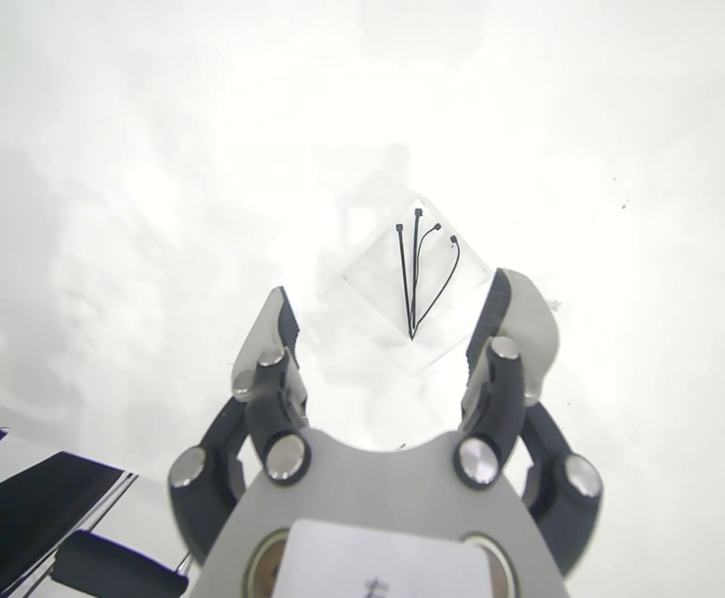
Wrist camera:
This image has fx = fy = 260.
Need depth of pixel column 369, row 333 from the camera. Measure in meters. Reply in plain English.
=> The depth of pixel column 369, row 333 is 0.221 meters.
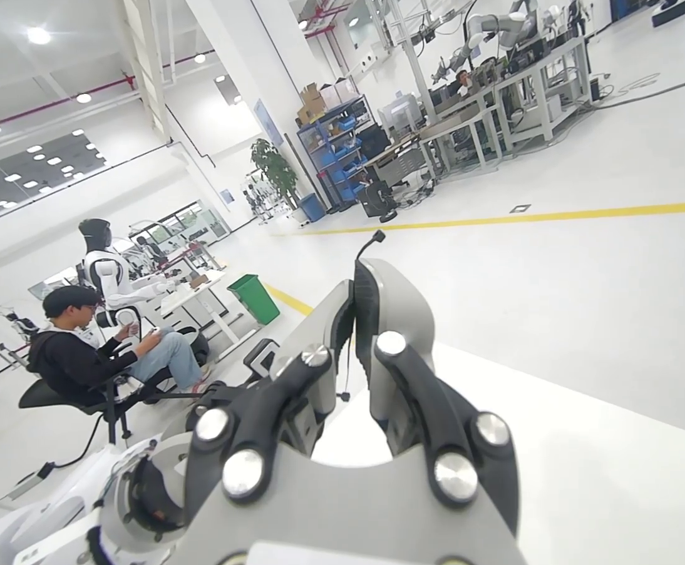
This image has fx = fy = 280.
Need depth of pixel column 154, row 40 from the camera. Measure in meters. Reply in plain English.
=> The depth of pixel column 154, row 40 is 5.055 meters.
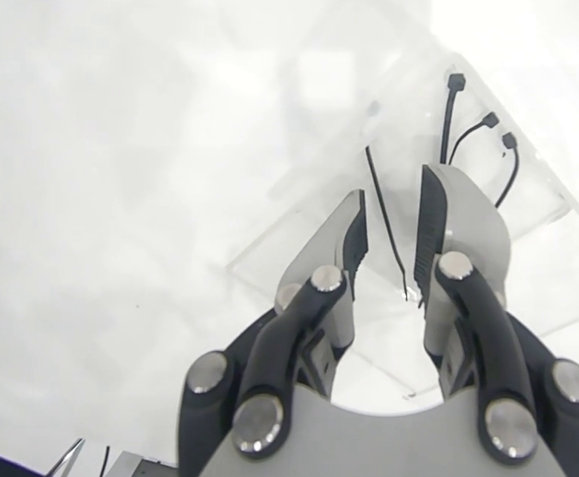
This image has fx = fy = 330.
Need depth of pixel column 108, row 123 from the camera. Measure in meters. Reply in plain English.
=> The depth of pixel column 108, row 123 is 0.146 meters.
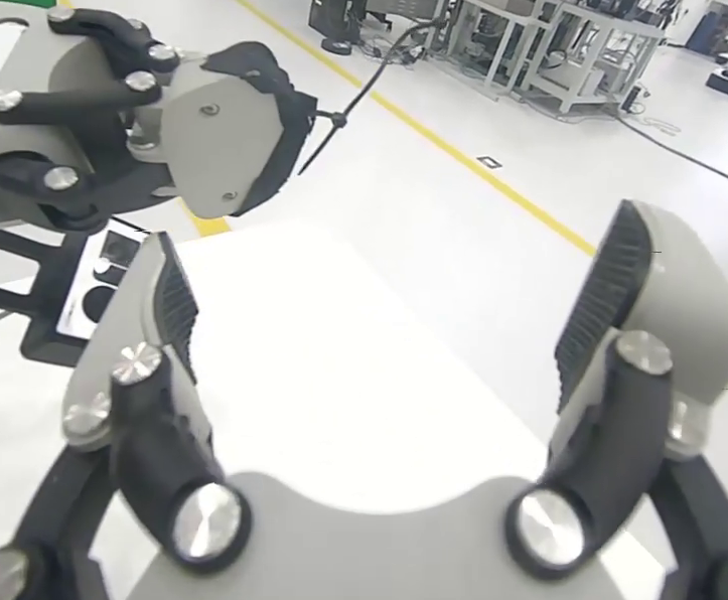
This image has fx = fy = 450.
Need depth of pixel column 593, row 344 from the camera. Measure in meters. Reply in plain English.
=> The depth of pixel column 593, row 344 is 0.088 meters.
